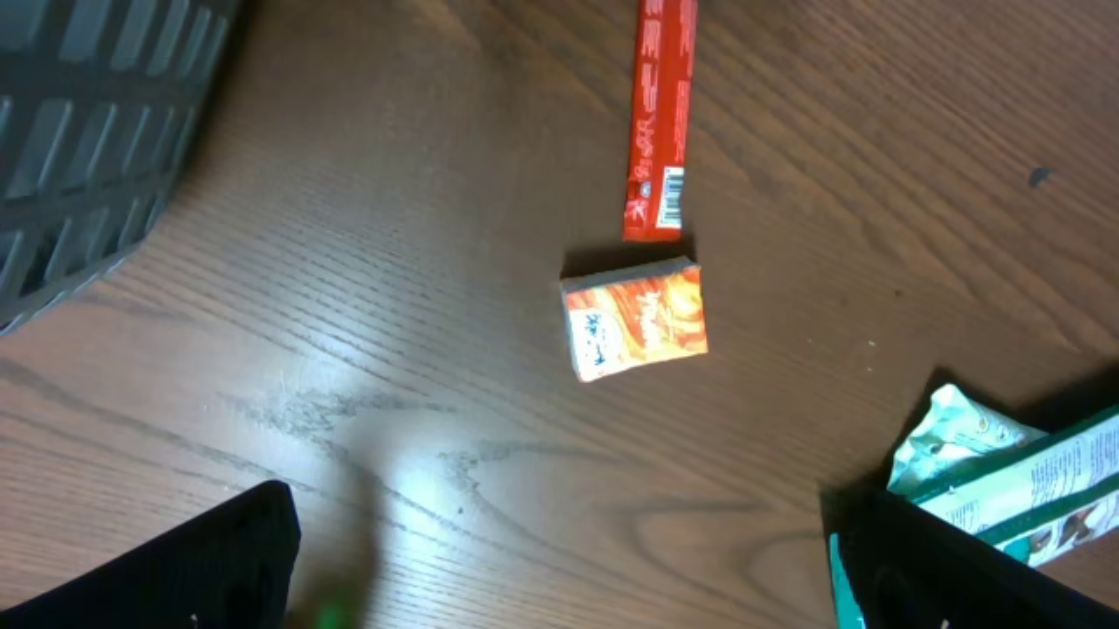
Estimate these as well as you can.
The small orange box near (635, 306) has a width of 2.0 inches.
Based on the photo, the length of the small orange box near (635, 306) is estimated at 2.9 inches.
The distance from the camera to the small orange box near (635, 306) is 11.6 inches.
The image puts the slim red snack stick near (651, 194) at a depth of 11.9 inches.
